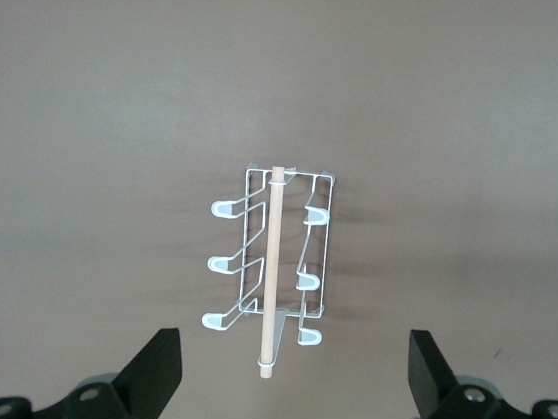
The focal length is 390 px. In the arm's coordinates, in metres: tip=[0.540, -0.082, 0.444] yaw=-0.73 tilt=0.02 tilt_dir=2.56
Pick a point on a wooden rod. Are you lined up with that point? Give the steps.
Wooden rod: at (277, 189)
Spot straight below the gripper: (317, 220)
Offset right in the picture ≈ -0.039 m
Offset up in the picture ≈ 0.057 m
Picture right, in the arm's axes = (cos(yaw), sin(yaw)) = (cos(-0.73), sin(-0.73)) = (0.745, -0.667)
Picture up, in the arm's axes = (-sin(yaw), cos(yaw)) = (0.667, 0.745)
Move = offset right × picture right + offset up × picture up = -0.039 × (0.745, -0.667) + 0.057 × (0.667, 0.745) = (0.009, 0.068) m
New position = tip + move = (0.540, -0.082) + (0.009, 0.068) = (0.549, -0.014) m
Distance to move = √(0.009² + 0.068²) = 0.069 m
Lined up (within 0.02 m)? 0.069 ≥ 0.02, so no
